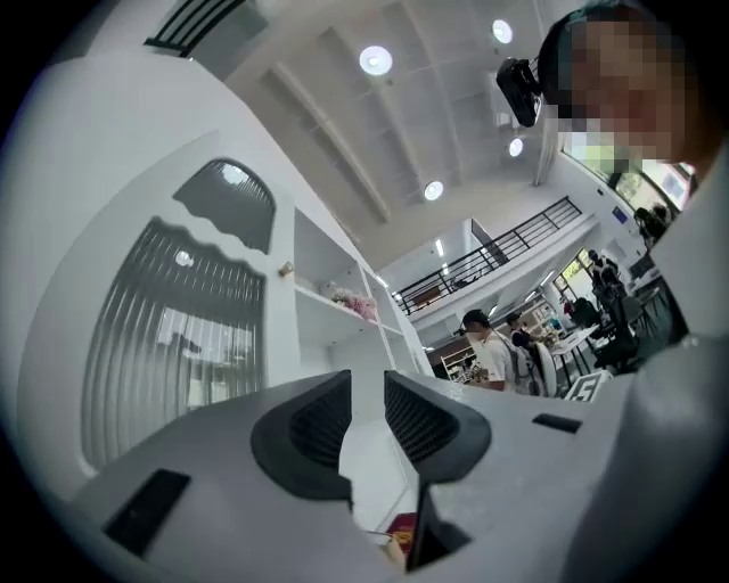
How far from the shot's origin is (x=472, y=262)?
4644 mm

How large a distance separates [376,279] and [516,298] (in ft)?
23.237

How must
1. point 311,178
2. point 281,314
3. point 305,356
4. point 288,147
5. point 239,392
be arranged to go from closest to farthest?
1. point 239,392
2. point 281,314
3. point 305,356
4. point 288,147
5. point 311,178

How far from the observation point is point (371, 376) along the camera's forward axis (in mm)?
560

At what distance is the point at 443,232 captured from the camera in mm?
5469

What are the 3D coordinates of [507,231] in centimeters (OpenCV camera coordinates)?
(426.3, -175.3, 425.0)

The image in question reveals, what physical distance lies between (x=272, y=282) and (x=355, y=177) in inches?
205.34

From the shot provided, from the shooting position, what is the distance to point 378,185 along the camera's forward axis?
4.739m

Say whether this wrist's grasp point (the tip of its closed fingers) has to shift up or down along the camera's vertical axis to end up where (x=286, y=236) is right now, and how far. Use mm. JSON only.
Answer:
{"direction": "up", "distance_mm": 171}

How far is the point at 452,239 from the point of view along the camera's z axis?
5.862 meters

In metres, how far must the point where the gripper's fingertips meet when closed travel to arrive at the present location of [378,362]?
0.503

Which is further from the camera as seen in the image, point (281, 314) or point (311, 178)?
point (311, 178)

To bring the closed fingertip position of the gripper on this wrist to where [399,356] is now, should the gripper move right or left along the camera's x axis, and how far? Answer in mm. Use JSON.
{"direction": "right", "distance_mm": 149}

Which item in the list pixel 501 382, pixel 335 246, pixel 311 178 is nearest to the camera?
pixel 335 246

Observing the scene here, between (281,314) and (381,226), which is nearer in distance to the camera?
(281,314)

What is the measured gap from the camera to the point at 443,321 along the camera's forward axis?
439.5cm

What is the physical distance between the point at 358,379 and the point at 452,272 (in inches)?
203.30

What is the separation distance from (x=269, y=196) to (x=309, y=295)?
0.880 feet

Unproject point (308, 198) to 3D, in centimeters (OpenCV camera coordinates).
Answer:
(-52.6, -80.3, 137.7)

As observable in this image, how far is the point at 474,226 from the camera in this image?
17.556ft

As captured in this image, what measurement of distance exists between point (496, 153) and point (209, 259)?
739.8 centimetres

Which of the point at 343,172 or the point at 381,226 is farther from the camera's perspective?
the point at 381,226

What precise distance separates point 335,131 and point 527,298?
26.663 feet

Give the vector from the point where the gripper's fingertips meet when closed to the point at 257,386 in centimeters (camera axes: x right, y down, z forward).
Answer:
(-13.1, 5.6, 4.9)

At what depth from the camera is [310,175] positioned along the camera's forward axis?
401.9 centimetres

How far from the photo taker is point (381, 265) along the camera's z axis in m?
5.999

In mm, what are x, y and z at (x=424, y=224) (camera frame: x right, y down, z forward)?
(1985, -2251, 5649)
